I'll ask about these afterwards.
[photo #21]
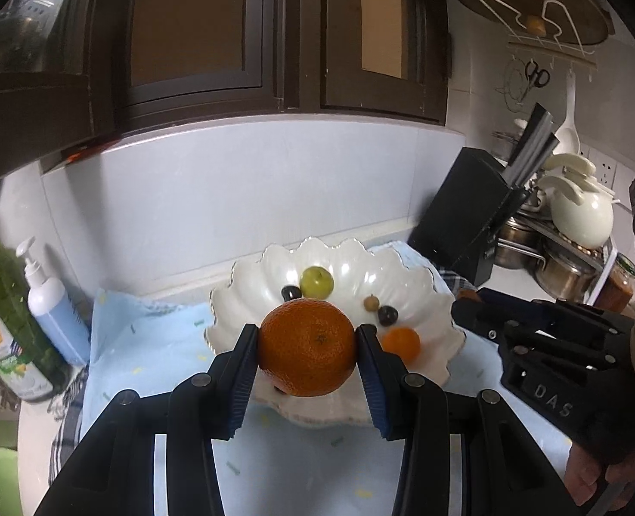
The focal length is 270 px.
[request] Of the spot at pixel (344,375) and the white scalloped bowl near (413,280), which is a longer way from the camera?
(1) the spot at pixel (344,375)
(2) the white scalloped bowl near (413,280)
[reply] 2
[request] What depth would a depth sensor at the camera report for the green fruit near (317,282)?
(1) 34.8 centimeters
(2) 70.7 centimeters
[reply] 1
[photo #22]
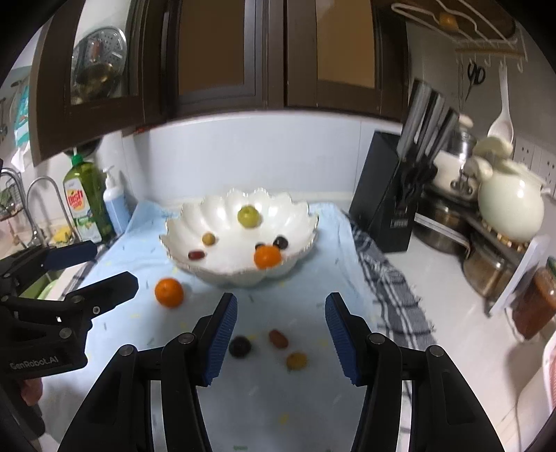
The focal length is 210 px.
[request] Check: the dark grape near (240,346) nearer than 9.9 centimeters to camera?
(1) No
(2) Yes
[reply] 1
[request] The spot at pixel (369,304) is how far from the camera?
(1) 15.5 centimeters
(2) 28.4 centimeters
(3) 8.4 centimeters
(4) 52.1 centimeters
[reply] 2
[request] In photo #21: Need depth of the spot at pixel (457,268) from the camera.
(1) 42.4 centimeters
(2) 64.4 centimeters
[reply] 1
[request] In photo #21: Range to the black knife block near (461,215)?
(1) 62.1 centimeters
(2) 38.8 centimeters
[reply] 2
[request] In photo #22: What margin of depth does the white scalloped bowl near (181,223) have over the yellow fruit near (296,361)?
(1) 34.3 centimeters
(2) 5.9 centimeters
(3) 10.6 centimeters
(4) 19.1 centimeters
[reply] 4
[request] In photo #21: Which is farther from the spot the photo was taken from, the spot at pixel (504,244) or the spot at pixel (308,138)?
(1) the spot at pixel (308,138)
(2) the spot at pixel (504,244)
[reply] 2
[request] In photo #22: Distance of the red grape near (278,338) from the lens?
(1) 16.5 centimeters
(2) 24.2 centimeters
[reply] 2
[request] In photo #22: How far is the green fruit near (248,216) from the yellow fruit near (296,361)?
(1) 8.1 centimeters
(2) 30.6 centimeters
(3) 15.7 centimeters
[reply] 2
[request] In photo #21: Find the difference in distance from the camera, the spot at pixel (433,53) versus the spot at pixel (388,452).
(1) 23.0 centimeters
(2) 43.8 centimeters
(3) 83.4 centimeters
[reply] 1
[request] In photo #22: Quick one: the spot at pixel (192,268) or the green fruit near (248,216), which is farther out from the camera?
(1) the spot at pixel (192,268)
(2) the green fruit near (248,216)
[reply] 2
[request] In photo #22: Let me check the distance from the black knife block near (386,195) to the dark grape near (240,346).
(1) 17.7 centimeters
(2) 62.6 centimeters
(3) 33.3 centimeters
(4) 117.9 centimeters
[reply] 3
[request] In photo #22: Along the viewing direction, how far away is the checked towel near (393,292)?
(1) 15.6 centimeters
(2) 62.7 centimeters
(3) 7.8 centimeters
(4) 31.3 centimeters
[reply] 4
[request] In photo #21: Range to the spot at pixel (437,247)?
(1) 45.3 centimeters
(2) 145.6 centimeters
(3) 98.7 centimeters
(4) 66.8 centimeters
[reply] 1
